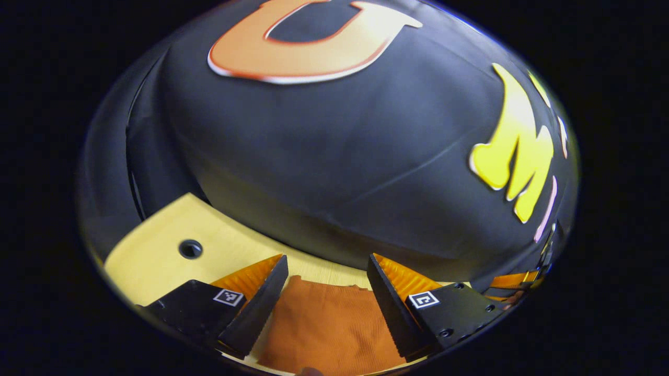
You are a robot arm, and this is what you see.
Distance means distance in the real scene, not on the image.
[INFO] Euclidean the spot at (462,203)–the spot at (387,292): 0.15m
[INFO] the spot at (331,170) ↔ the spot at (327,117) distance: 0.06m
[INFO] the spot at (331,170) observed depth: 0.16m
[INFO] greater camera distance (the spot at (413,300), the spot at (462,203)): the spot at (462,203)
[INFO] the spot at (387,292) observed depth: 0.08m
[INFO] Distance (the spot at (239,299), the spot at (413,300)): 0.09m
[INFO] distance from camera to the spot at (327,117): 0.13m
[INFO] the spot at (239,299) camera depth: 0.06m
